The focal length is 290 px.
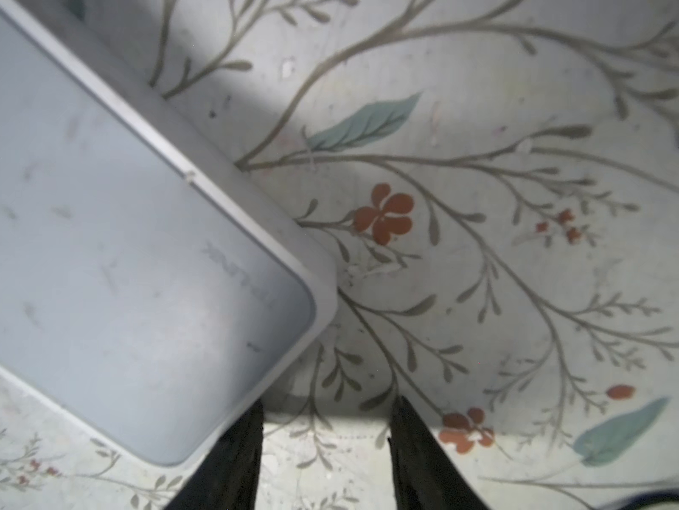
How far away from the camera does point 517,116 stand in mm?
73

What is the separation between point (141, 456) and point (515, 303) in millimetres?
110

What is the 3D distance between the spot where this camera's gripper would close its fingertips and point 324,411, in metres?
0.002

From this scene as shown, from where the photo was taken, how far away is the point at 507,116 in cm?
7.3

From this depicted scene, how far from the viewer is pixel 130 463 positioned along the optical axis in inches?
4.05

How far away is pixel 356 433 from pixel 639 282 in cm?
9.5

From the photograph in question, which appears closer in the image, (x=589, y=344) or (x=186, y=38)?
(x=186, y=38)

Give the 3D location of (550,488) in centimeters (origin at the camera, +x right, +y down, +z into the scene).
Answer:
(7.6, 7.8, 10.8)

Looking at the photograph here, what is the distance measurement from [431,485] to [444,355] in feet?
0.107

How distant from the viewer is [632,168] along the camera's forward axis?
77mm

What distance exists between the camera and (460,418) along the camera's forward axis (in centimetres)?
9.9

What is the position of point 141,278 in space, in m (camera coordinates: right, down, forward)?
(-0.042, 0.005, 0.059)

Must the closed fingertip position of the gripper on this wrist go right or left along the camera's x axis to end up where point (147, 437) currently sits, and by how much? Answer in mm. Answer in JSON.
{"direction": "left", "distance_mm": 43}

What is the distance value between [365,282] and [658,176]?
80 mm

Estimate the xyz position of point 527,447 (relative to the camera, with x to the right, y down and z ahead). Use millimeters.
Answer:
(64, 62, 102)

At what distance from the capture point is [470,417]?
0.099 m

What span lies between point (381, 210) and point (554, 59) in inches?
2.05

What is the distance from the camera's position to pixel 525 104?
0.072 metres

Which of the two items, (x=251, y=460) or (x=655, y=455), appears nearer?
(x=251, y=460)

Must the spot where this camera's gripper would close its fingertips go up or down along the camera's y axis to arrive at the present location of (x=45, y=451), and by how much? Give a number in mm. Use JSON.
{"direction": "down", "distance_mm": 19}

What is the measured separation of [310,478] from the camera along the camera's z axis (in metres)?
0.105

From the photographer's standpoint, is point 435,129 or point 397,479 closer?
point 435,129

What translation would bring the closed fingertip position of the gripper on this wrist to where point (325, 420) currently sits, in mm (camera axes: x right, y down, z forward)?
(1, 4, 3)

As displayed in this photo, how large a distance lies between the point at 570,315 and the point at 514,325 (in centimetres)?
1.6

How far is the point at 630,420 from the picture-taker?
10.0cm
